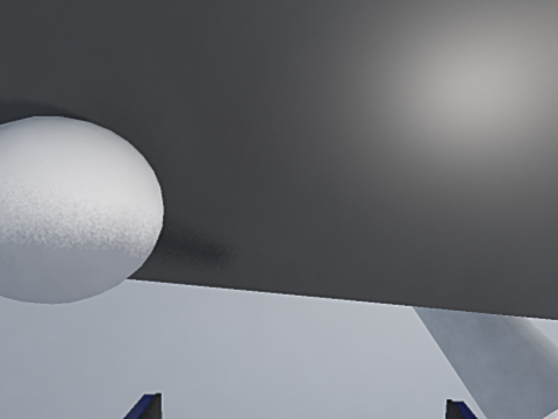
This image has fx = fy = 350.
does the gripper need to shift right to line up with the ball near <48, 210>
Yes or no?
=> no
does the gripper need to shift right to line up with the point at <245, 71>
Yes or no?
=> no
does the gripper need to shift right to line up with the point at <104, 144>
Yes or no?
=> no
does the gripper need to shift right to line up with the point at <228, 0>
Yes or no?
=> no
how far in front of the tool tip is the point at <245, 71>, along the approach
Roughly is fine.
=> approx. 2 in
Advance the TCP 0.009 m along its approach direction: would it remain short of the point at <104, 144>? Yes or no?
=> yes
